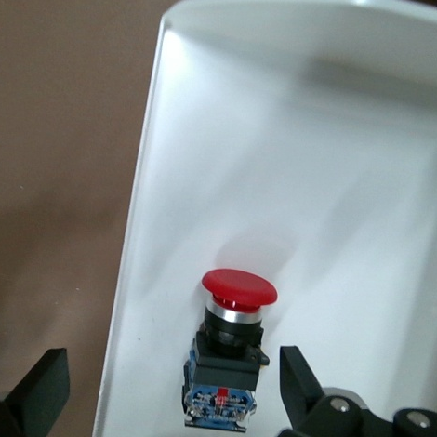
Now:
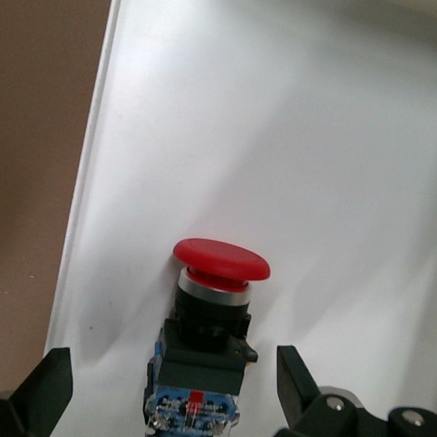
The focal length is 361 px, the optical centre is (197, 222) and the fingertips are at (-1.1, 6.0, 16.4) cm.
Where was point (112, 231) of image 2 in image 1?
[156, 267]
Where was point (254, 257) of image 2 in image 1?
[265, 284]
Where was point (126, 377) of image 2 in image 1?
[168, 376]
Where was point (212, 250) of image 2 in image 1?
[232, 281]
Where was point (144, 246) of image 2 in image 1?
[179, 275]
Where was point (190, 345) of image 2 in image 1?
[217, 353]
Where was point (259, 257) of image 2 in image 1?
[269, 283]
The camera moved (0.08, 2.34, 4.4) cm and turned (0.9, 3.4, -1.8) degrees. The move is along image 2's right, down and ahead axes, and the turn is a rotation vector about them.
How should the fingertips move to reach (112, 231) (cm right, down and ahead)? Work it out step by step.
Match in image 1: (156, 267)
Lens distortion: small
With the camera's turn undone = (156, 267) rotated by (-0.9, -3.4, 1.8) degrees = (133, 272)
Disparity in y = 272 - 231 = 41 px
Pixels from centre = 272 - 222 = 50 px
Depth = (focal length · move down - pixels from centre · move ahead) / disparity = (361 · 2.34 - 50 · 4.4) / 41 = (844.74 - 220) / 41 = 624.74 / 41 = 15.2 cm
Right of the camera = (x - centre x) · depth / focal length = (112 - 197) · 15.2 / 361 = -3.6 cm
Down from the camera = (y - centre y) · depth / focal length = (231 - 222) · 15.2 / 361 = 0.4 cm
From the fingertips = (right, down, depth) - fingertips = (-3.6, 0.4, 15.2) - (-1.1, 6.0, 16.4) = (-2.5, -5.6, -1.2) cm
Would closing now pinch that exact spot? no
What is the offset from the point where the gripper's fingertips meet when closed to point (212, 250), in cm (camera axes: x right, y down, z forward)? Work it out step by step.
Match in image 1: (232, 281)
Lens distortion: small
With the camera's turn undone = (232, 281) rotated by (-0.9, -3.4, 1.8) degrees = (209, 287)
Disparity in y = 287 - 250 = 37 px
Pixels from centre = 287 - 222 = 65 px
Depth = (focal length · move down - pixels from centre · move ahead) / disparity = (361 · 2.34 - 65 · 4.4) / 37 = (844.74 - 286) / 37 = 558.74 / 37 = 15.1 cm
Right of the camera = (x - centre x) · depth / focal length = (212 - 197) · 15.1 / 361 = 0.6 cm
Down from the camera = (y - centre y) · depth / focal length = (250 - 222) · 15.1 / 361 = 1.2 cm
From the fingertips = (right, down, depth) - fingertips = (0.6, 1.2, 15.1) - (-1.1, 6.0, 16.4) = (1.7, -4.8, -1.3) cm
Would closing now pinch that exact spot? no
